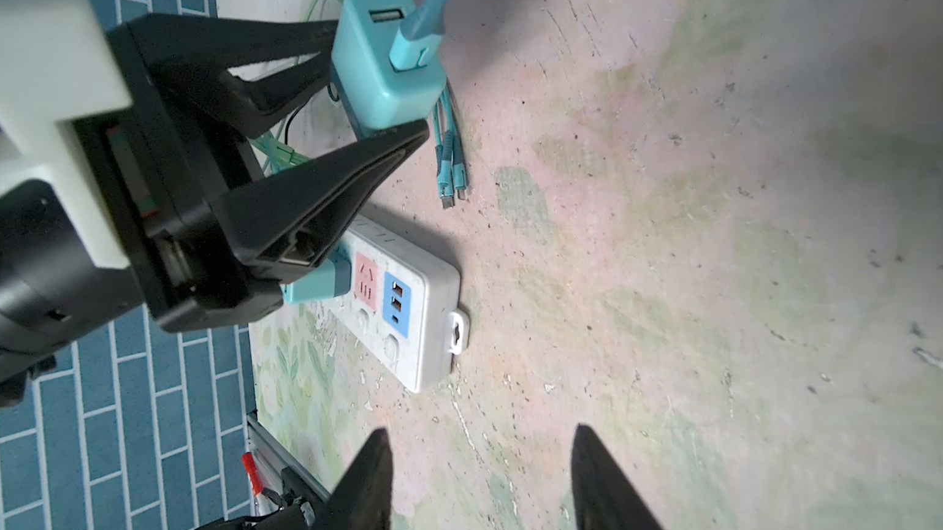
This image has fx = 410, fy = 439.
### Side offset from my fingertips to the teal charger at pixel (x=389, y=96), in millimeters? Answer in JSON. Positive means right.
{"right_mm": -26}

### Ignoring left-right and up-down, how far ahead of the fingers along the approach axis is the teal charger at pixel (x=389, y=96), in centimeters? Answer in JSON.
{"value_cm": 8}

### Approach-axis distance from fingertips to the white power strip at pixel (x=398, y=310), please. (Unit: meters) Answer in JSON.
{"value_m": 0.16}

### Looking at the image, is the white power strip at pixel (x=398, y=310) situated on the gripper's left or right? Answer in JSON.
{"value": "left"}

